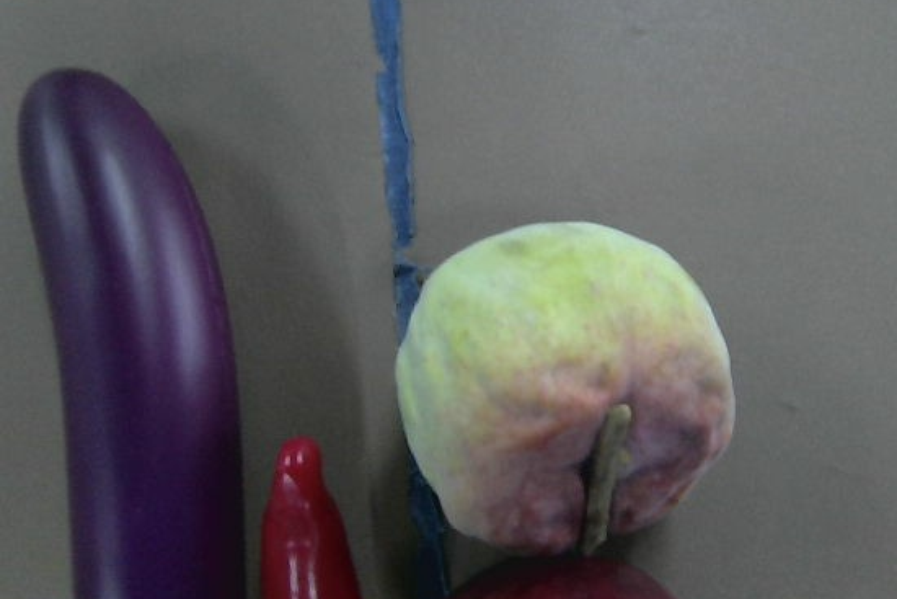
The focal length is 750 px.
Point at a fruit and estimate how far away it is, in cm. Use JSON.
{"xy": [552, 323], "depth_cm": 15.8}
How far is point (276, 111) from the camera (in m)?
0.240
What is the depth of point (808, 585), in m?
0.214
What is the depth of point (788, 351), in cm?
22.8
